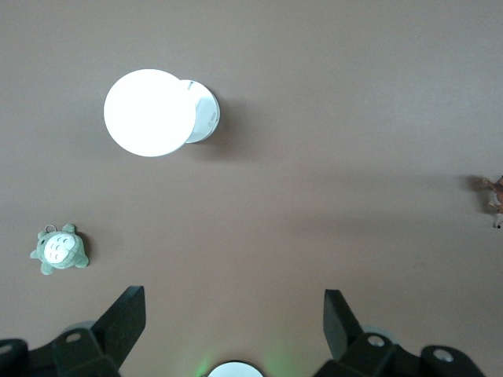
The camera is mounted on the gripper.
Is the lamp at (156,111) rightward of where the gripper currently is?
no
In the wrist-mounted camera's frame, is an up or a down shift needed to point at the lamp at (156,111)?
up
how far ahead along the gripper direction is the lamp at (156,111)
Answer in centimetres. A rough figure will do.
24 centimeters
